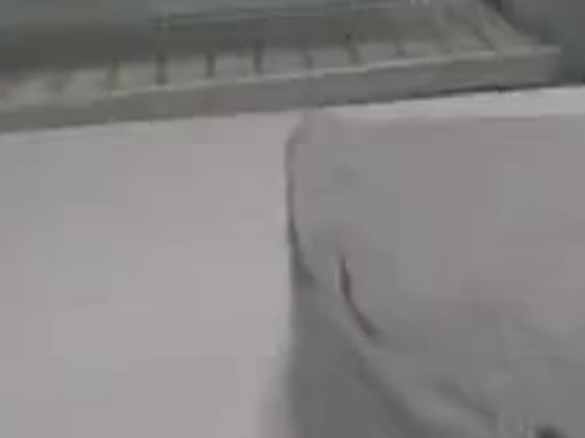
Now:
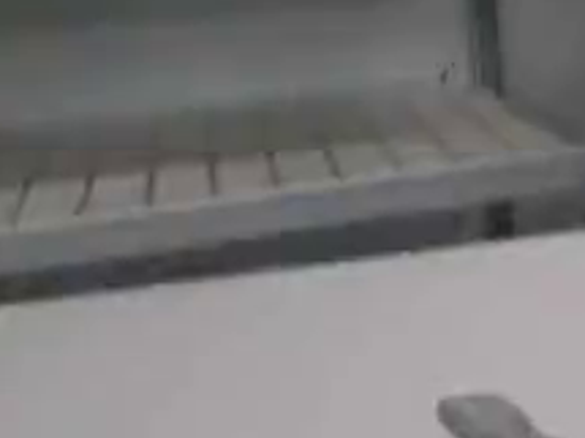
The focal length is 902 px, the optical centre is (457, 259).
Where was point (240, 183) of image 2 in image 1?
[280, 67]
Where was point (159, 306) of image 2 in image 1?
[229, 124]
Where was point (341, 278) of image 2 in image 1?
[347, 113]
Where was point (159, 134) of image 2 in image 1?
[215, 30]
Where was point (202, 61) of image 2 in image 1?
out of view
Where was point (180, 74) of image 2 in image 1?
out of view
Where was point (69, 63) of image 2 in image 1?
out of view
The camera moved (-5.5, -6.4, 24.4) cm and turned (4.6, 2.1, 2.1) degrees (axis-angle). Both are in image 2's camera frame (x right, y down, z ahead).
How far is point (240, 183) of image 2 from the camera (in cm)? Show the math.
Same point in image 1: (280, 67)
Lens distortion: small
Corrected for the turn = (280, 67) rotated by (-4.6, -2.1, -2.1) degrees = (242, 147)
Disparity in y = 147 - 183 = -36 px
Pixels from centre = 147 - 259 = -112 px
Depth = (focal length * move down - pixels from centre * move ahead) / disparity = (902 * (-6.4) - (-112) * 24.4) / (-36) = (-5772.8 - (-2732.8)) / (-36) = -3040 / (-36) = 84.4 cm
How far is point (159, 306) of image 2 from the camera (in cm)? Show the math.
Same point in image 1: (229, 124)
Lens distortion: small
Corrected for the turn = (229, 124) rotated by (-4.6, -2.1, -2.1) degrees = (192, 205)
Disparity in y = 205 - 306 = -101 px
Pixels from centre = 205 - 259 = -54 px
Depth = (focal length * move down - pixels from centre * move ahead) / disparity = (902 * (-6.4) - (-54) * 24.4) / (-101) = (-5772.8 - (-1317.6)) / (-101) = -4455.2 / (-101) = 44.1 cm
